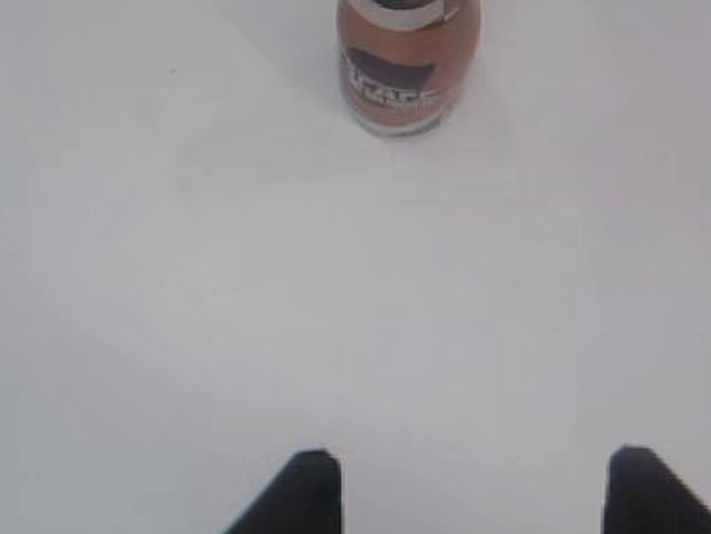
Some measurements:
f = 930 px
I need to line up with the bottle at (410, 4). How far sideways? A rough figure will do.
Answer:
left: 2 cm
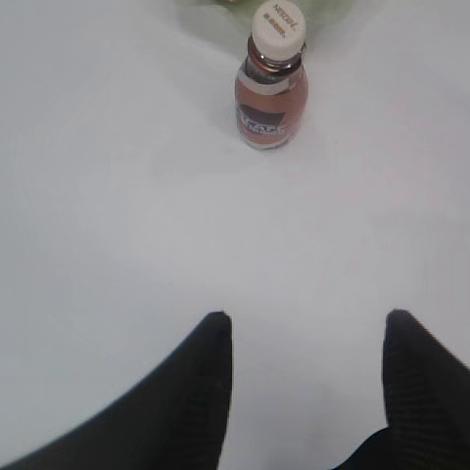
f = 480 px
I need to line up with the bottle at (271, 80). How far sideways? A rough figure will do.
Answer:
left: 2 cm
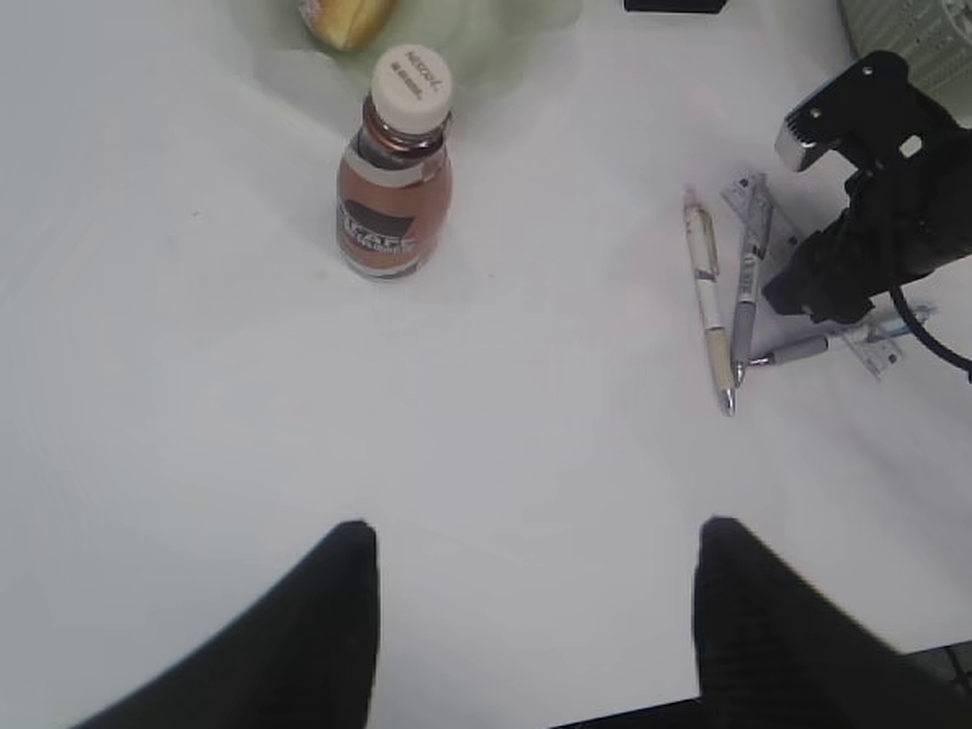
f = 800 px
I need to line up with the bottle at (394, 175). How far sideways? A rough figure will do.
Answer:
left: 6 cm
